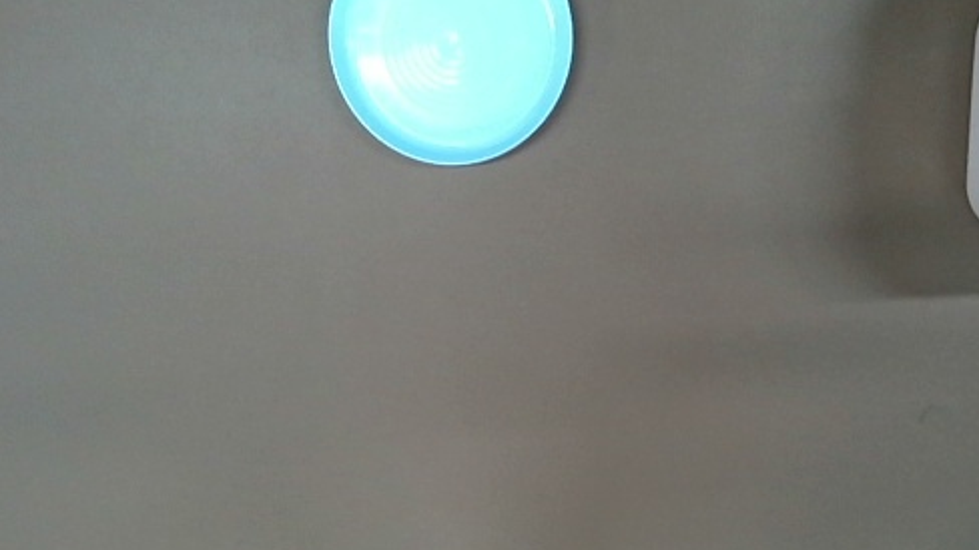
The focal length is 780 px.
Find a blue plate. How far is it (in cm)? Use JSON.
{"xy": [452, 31], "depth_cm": 58.9}
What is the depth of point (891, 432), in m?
0.67
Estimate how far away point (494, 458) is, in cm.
68.4
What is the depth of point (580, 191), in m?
0.63
